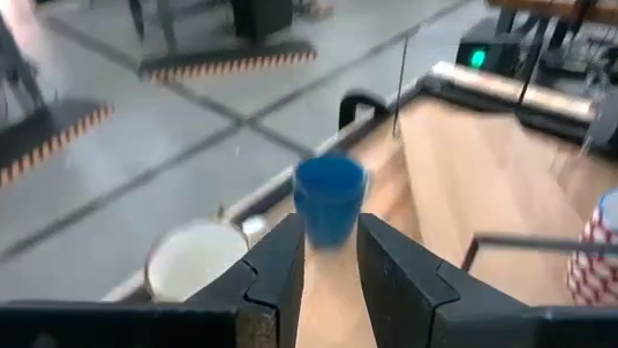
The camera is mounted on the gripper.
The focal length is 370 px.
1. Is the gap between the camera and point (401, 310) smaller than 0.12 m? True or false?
True.
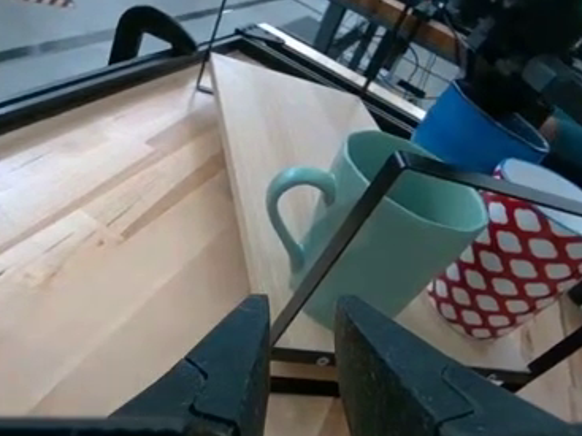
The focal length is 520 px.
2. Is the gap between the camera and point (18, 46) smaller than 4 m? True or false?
True.
